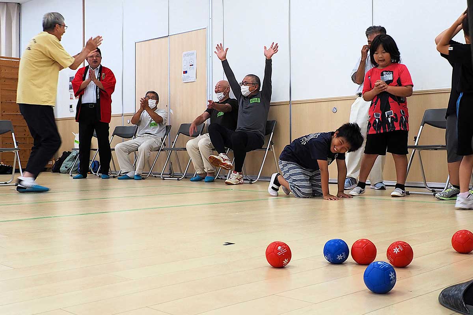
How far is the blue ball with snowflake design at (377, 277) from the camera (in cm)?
128.4
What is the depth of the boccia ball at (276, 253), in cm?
160.1
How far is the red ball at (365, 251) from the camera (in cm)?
165.4
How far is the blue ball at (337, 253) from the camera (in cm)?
166.2
